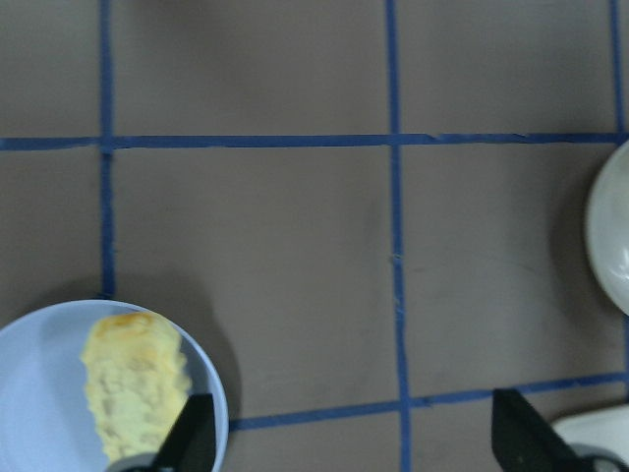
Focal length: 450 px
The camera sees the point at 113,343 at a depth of 34.3 centimeters.
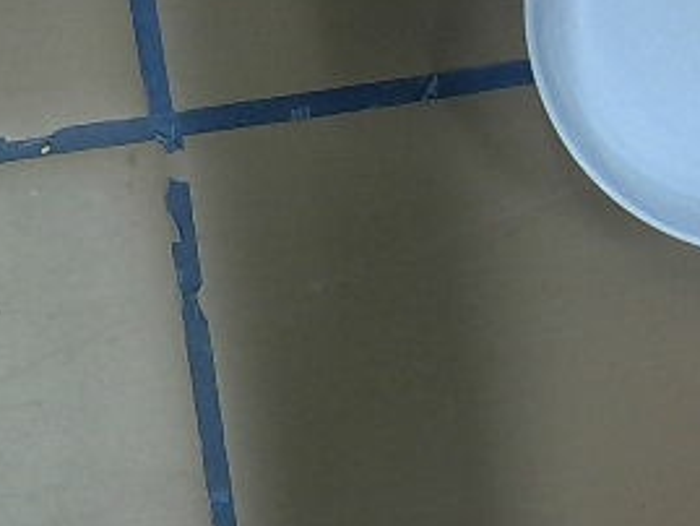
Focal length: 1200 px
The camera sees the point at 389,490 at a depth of 51.5 centimeters.
